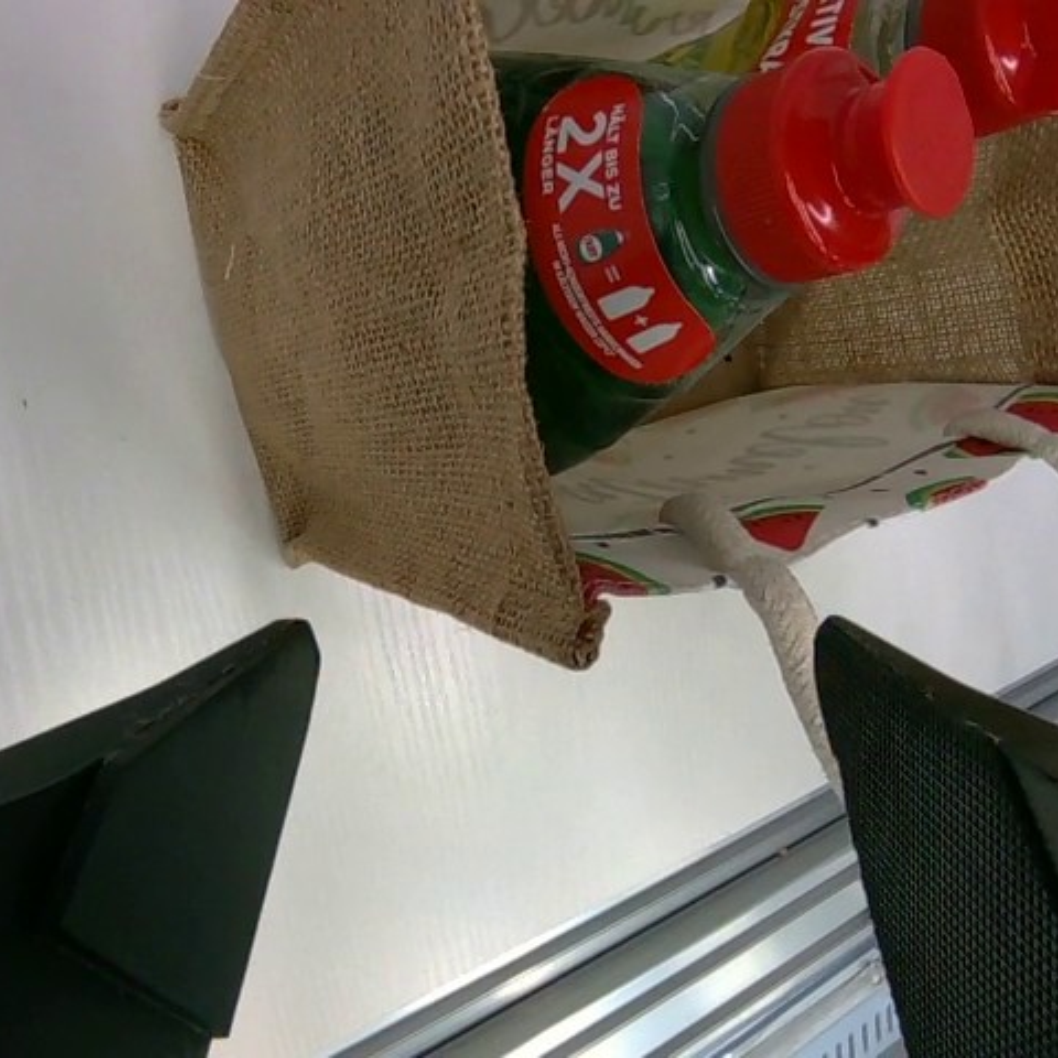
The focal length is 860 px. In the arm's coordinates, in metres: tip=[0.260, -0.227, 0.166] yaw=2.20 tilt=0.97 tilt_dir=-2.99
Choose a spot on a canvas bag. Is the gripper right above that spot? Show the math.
Canvas bag: at (336, 126)
Spot straight below the gripper: (556, 641)
Offset right in the picture ≈ -0.023 m
Offset up in the picture ≈ 0.097 m
Picture right, in the arm's axes = (cos(yaw), sin(yaw)) = (cos(2.20), sin(2.20)) = (-0.589, 0.808)
Picture up, in the arm's axes = (-sin(yaw), cos(yaw)) = (-0.808, -0.589)
Move = offset right × picture right + offset up × picture up = -0.023 × (-0.589, 0.808) + 0.097 × (-0.808, -0.589) = (-0.065, -0.076) m
Goal = tip + move = (0.260, -0.227) + (-0.065, -0.076) = (0.195, -0.303) m
Length of the move = √((-0.065)² + (-0.076)²) = 0.100 m
Lined up (within 0.02 m)? 0.100 ≥ 0.02, so no
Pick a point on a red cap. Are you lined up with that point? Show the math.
Red cap: at (827, 148)
Spot straight below the gripper: (556, 641)
Offset right in the picture ≈ 0.010 m
Offset up in the picture ≈ 0.070 m
Picture right, in the arm's axes = (cos(yaw), sin(yaw)) = (cos(2.20), sin(2.20)) = (-0.589, 0.808)
Picture up, in the arm's axes = (-sin(yaw), cos(yaw)) = (-0.808, -0.589)
Move = offset right × picture right + offset up × picture up = 0.010 × (-0.589, 0.808) + 0.070 × (-0.808, -0.589) = (-0.062, -0.033) m
Goal = tip + move = (0.260, -0.227) + (-0.062, -0.033) = (0.198, -0.260) m
Length of the move = √((-0.062)² + (-0.033)²) = 0.070 m
Lined up (within 0.02 m)? 0.070 ≥ 0.02, so no
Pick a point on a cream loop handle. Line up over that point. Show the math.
Cream loop handle: at (704, 519)
Spot straight below the gripper: (556, 641)
Offset right in the picture ≈ 0.044 m
Offset up in the picture ≈ 0.019 m
Picture right, in the arm's axes = (cos(yaw), sin(yaw)) = (cos(2.20), sin(2.20)) = (-0.589, 0.808)
Picture up, in the arm's axes = (-sin(yaw), cos(yaw)) = (-0.808, -0.589)
Move = offset right × picture right + offset up × picture up = 0.044 × (-0.589, 0.808) + 0.019 × (-0.808, -0.589) = (-0.041, 0.024) m
Goal = tip + move = (0.260, -0.227) + (-0.041, 0.024) = (0.219, -0.203) m
Length of the move = √((-0.041)² + 0.024²) = 0.048 m
Already lined up (within 0.02 m)? 0.048 ≥ 0.02, so no
